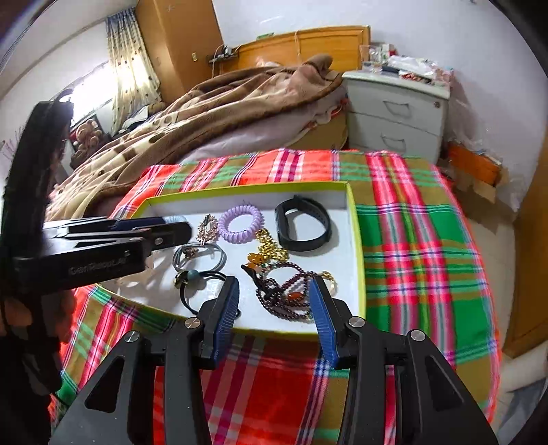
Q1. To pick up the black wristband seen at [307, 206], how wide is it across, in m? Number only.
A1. 0.051

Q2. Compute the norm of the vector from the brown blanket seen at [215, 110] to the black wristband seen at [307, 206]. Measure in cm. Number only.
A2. 51.5

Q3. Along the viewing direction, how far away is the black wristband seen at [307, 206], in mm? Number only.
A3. 219

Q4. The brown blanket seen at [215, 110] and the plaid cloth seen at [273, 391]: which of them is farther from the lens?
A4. brown blanket

